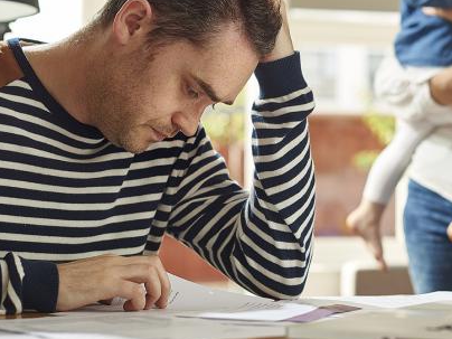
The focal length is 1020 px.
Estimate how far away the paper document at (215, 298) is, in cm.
113.6
